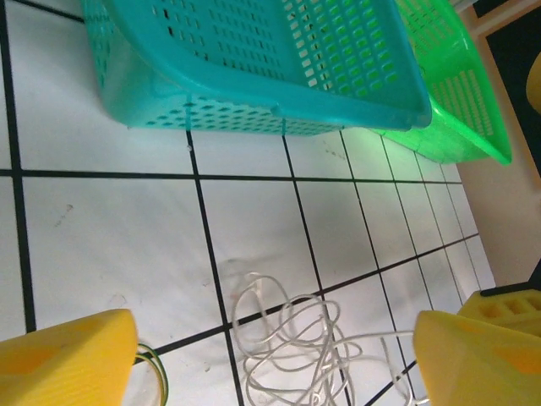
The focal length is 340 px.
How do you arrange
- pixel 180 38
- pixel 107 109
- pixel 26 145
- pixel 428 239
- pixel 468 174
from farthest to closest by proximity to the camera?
1. pixel 468 174
2. pixel 428 239
3. pixel 180 38
4. pixel 107 109
5. pixel 26 145

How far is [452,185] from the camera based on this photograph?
1.960ft

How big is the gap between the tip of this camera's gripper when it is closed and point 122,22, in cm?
9.9

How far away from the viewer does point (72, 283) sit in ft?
0.526

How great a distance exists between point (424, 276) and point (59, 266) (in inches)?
15.72

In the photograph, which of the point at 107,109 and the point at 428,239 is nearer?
the point at 107,109

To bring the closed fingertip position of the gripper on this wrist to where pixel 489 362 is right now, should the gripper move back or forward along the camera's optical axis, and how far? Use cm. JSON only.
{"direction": "back", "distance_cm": 2.9}

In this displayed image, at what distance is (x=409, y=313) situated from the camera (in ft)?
1.210

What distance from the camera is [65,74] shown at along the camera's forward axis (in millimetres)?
186

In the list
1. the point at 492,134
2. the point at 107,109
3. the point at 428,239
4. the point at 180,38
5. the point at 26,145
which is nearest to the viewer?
the point at 26,145

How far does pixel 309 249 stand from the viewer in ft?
0.937

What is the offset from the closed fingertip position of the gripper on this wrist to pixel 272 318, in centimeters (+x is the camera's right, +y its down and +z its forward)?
(0.1, 4.7, 14.4)

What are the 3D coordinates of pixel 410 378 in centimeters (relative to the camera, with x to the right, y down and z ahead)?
(14.2, 17.4, 33.3)

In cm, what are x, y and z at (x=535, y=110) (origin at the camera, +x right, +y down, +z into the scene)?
(49.7, -17.6, 61.7)

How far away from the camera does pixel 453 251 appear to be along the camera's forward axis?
51.1 cm

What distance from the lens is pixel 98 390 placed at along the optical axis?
75 millimetres

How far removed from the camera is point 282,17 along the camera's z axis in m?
0.337

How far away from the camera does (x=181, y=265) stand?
20.2 cm

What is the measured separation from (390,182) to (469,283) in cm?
23.9

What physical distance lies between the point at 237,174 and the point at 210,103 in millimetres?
94

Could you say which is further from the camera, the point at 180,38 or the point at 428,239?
the point at 428,239

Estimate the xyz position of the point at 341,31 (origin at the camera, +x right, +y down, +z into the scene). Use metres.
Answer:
(0.068, -0.162, 0.311)

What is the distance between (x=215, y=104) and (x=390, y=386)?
0.295m

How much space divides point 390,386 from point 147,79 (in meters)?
0.321

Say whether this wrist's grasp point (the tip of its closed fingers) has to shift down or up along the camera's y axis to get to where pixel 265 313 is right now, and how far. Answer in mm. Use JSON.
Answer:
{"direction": "down", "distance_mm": 41}

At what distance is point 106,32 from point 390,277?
335 mm

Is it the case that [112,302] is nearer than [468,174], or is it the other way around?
[112,302]
